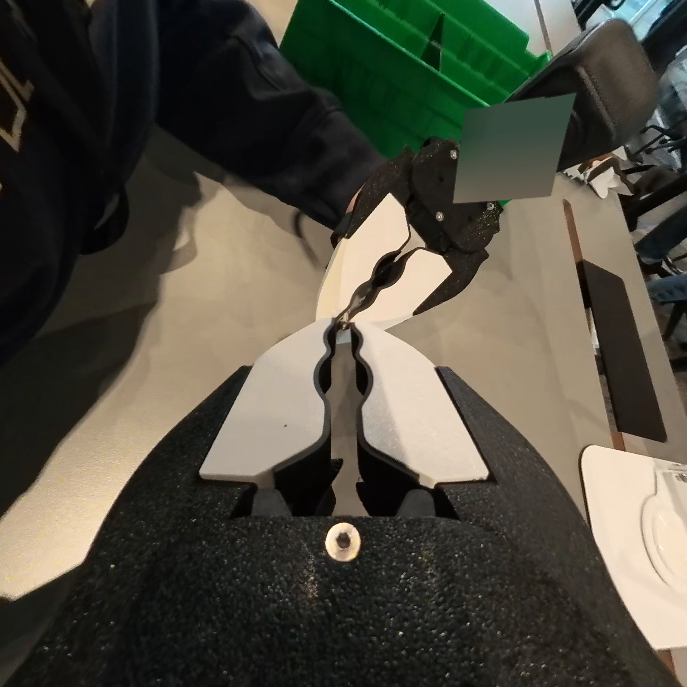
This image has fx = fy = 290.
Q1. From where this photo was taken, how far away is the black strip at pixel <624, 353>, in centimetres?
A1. 39.9cm

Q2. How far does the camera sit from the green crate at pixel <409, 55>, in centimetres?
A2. 22.7cm

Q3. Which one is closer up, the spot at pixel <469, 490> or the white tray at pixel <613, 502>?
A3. the spot at pixel <469, 490>

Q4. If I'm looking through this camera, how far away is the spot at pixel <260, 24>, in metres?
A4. 0.214m

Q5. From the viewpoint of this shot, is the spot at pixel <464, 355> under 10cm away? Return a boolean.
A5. false

